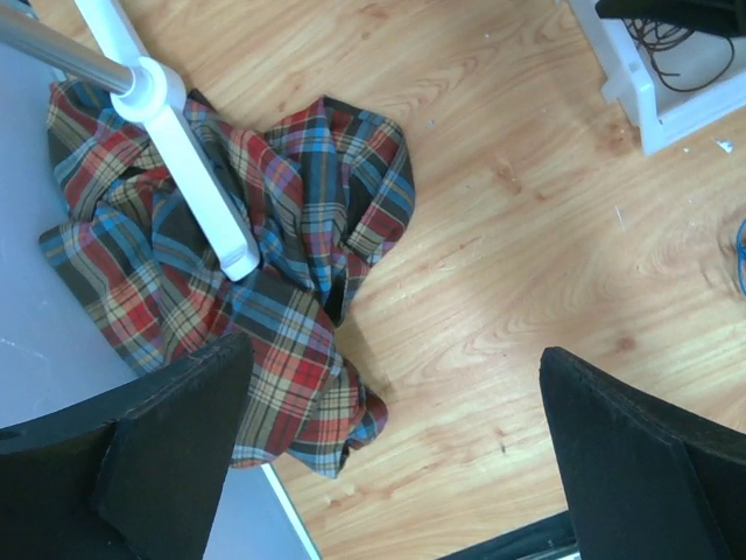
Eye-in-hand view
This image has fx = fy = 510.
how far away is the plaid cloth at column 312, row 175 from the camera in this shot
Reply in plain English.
About 0.404 m from the camera.
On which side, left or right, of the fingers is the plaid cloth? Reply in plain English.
Easy: left.
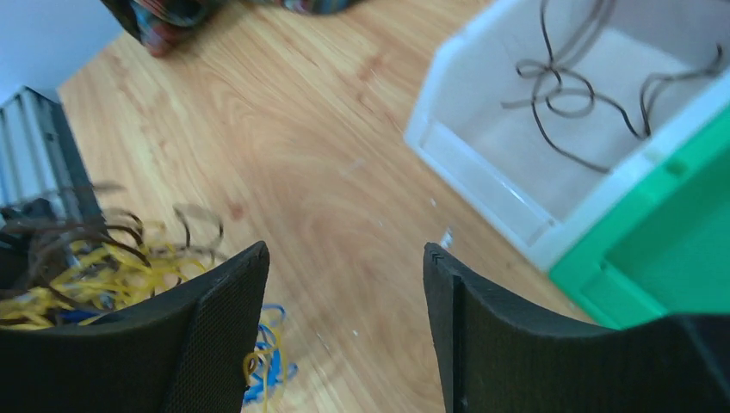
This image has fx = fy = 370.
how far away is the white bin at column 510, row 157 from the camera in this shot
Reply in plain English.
About 0.252 m from the camera.
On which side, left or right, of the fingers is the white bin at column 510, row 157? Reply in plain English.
Easy: right.
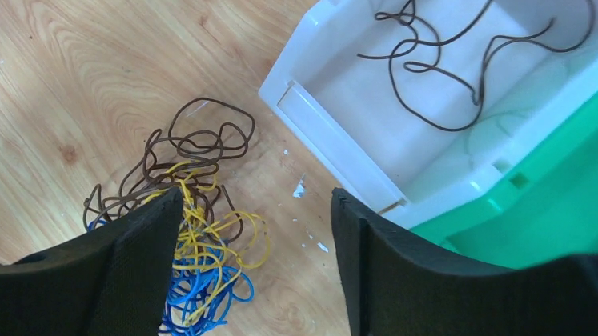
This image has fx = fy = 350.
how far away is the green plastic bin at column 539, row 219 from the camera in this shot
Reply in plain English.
About 0.225 m from the camera.
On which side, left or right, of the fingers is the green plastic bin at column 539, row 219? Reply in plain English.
Easy: right.
